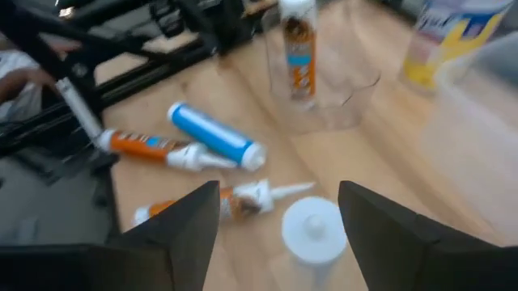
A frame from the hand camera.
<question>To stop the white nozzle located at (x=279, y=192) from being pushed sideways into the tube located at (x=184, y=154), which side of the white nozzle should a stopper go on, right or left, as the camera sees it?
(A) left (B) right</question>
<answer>A</answer>
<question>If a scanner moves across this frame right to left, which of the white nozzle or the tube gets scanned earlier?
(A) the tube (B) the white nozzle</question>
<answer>B</answer>
